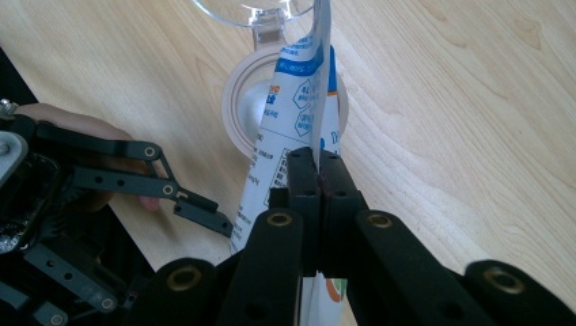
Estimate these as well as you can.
From this vantage point, how far off is the pouch near x=292, y=129 (centimeters)? A rough figure will do.
Answer:
I'd estimate 14 centimeters.
the depth at pixel x=400, y=179 (centimeters)? A rough figure will do.
Answer:
Close to 28 centimeters.
What's the depth to the container near x=254, y=102 (centimeters)? A rough figure will do.
Answer:
I'd say 20 centimeters.
Quick one: depth of pixel x=450, y=31 (centimeters)? A rough figure will do.
Answer:
It's 29 centimeters away.
what depth is pixel x=360, y=106 at
I need it in centimeters. A rough figure will do.
Answer:
It's roughly 28 centimeters from the lens.
Quick one: depth of pixel x=329, y=272 (centimeters)? A rough figure will do.
Answer:
Roughly 8 centimeters from the viewpoint.
